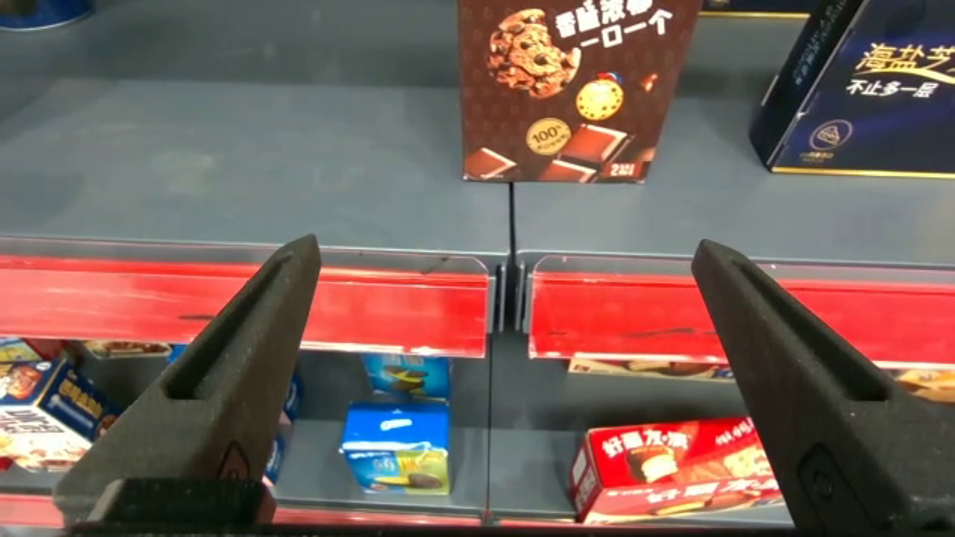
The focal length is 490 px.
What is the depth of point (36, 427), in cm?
46.4
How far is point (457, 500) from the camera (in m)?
0.560
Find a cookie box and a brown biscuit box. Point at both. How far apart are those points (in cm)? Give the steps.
Cookie box: pixel (396, 433), depth ~ 47.2 cm
Brown biscuit box: pixel (572, 61), depth ~ 20.5 cm
Difference across the image ~ 27.5 cm
Depth difference = 47.2 - 20.5 = 26.7 cm
Total distance = sqrt(difference across the image**2 + depth difference**2) = sqrt(27.5**2 + 26.7**2) = 38.3 cm
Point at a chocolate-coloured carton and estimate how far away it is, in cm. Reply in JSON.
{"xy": [857, 112], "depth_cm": 22.7}
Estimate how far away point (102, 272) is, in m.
0.220
